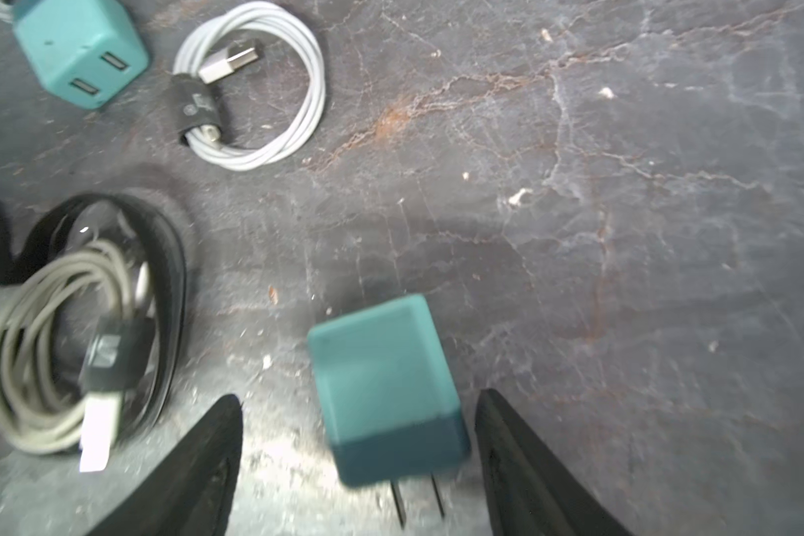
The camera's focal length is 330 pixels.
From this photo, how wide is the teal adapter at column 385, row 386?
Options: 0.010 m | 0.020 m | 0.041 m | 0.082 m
0.041 m

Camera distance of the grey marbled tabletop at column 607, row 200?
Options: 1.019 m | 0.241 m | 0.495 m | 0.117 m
0.117 m

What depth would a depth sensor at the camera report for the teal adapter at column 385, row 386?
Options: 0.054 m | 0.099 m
0.099 m

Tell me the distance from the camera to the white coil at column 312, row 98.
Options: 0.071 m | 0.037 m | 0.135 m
0.135 m

